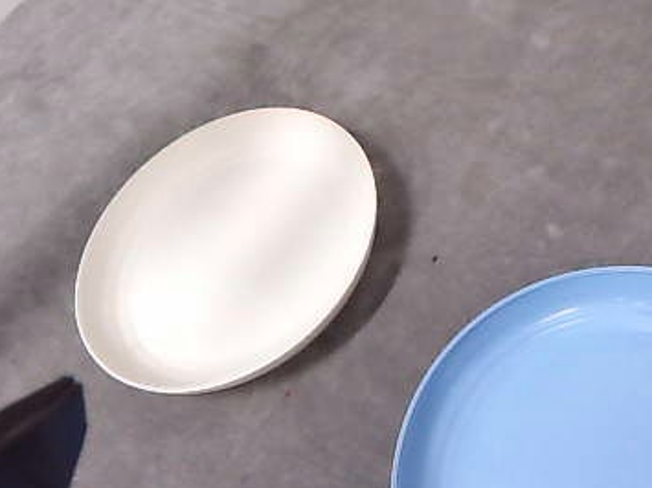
(1) what depth is the blue plate at (623, 472) at
(in centimeters)
Solution: 36
(2) Depth of pixel (276, 465) from the viewer in centimeters?
Solution: 44
(3) What is the distance between pixel (645, 358) and pixel (586, 222), measured point to point in centimeters?
Solution: 8
(4) What's the camera depth reading for the white plate at (226, 250) in centimeters?
Solution: 52
